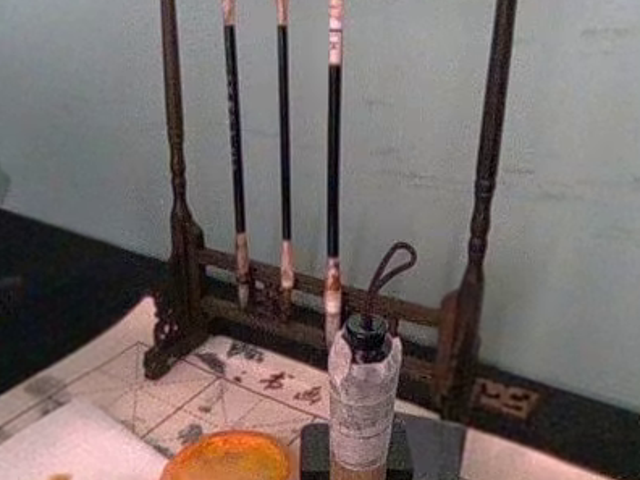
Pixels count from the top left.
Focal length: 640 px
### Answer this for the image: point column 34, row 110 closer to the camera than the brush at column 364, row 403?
No

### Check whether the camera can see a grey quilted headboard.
No

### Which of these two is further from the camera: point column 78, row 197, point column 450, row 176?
Point column 78, row 197 is further.

